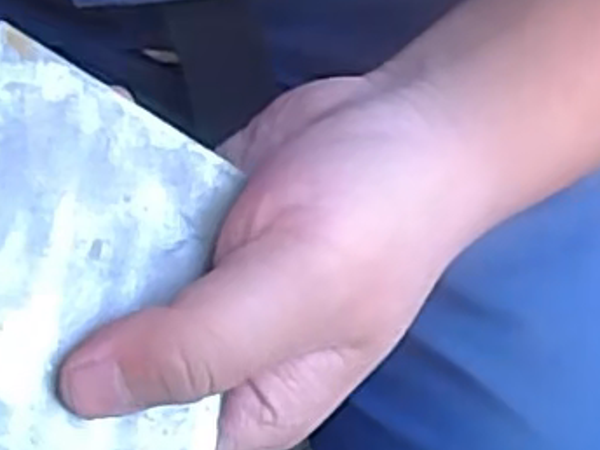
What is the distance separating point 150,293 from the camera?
0.245 m

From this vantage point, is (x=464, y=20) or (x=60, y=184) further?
(x=464, y=20)

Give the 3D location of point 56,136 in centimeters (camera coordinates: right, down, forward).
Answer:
(-5.8, -2.1, 23.9)

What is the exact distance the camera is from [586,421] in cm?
38.2

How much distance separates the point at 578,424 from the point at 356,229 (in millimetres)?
188

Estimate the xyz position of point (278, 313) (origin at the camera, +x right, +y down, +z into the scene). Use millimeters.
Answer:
(-5, 20, 225)

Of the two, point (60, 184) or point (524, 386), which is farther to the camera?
point (524, 386)

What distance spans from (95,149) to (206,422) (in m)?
0.072

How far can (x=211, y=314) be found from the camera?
8.82 inches

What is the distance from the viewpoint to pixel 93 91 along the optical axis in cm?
24.4

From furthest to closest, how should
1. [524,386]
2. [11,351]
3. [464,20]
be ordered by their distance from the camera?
[524,386] → [464,20] → [11,351]

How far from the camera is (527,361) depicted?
1.277ft

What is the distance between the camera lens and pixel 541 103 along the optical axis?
27.9 centimetres

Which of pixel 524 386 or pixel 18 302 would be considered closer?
pixel 18 302

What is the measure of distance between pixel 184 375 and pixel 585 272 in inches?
8.80

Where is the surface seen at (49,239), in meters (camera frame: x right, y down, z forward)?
(-0.059, 0.003, 0.236)

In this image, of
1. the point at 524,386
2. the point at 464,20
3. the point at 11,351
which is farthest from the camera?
the point at 524,386

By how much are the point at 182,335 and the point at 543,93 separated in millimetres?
122

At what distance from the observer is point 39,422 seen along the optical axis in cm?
23.0

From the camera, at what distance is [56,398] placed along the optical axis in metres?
0.232

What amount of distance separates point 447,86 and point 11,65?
0.373ft

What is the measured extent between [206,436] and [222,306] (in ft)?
0.137

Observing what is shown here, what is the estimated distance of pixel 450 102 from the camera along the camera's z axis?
0.270 m
